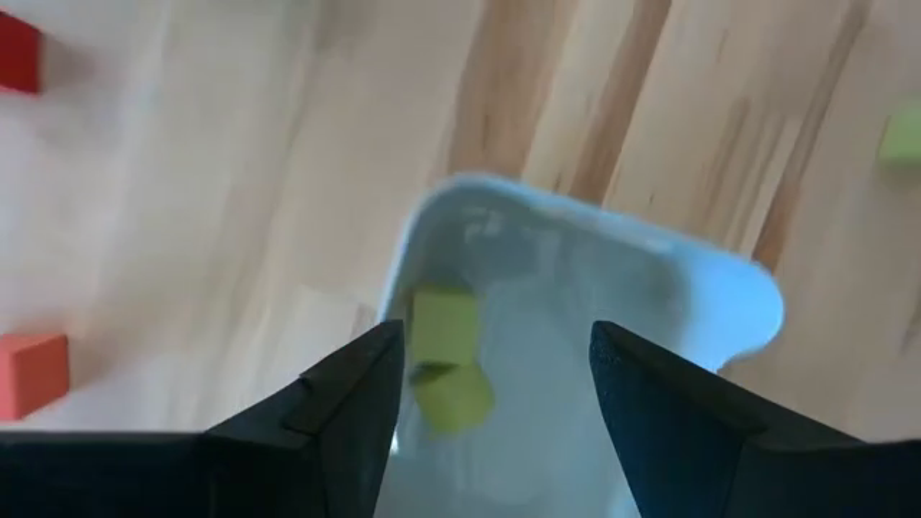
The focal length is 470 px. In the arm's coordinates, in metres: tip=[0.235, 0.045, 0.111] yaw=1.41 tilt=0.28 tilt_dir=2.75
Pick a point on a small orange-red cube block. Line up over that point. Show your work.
Small orange-red cube block: at (33, 353)
Where the gripper would land: (470, 283)
Gap right in the image: about -0.196 m
Gap up in the image: about -0.027 m
Image right, in the arm's axes = (cos(yaw), sin(yaw)) = (cos(1.41), sin(1.41)) = (0.160, 0.987)
Image up, in the arm's axes = (-sin(yaw), cos(yaw)) = (-0.987, 0.160)
Move = gap right * image right + gap up * image up = -0.196 * (0.160, 0.987) + (-0.027) * (-0.987, 0.160) = (-0.005, -0.198) m
New position = tip + move = (0.235, 0.045) + (-0.005, -0.198) = (0.230, -0.153) m
Distance to move = sqrt((-0.005)^2 + (-0.198)^2) = 0.198 m
Lined up before moving (within 0.02 m)? 0.198 >= 0.02, so no
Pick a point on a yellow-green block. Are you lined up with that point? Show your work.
Yellow-green block: at (442, 318)
Where the gripper would land: (470, 283)
Gap right in the image: about -0.014 m
Gap up in the image: about -0.013 m
Image right, in the arm's axes = (cos(yaw), sin(yaw)) = (cos(1.41), sin(1.41)) = (0.160, 0.987)
Image up, in the arm's axes = (-sin(yaw), cos(yaw)) = (-0.987, 0.160)
Move = gap right * image right + gap up * image up = -0.014 * (0.160, 0.987) + (-0.013) * (-0.987, 0.160) = (0.011, -0.016) m
New position = tip + move = (0.235, 0.045) + (0.011, -0.016) = (0.246, 0.029) m
Distance to move = sqrt(0.011^2 + (-0.016)^2) = 0.019 m
Lined up (within 0.02 m)? 0.019 < 0.02, so yes
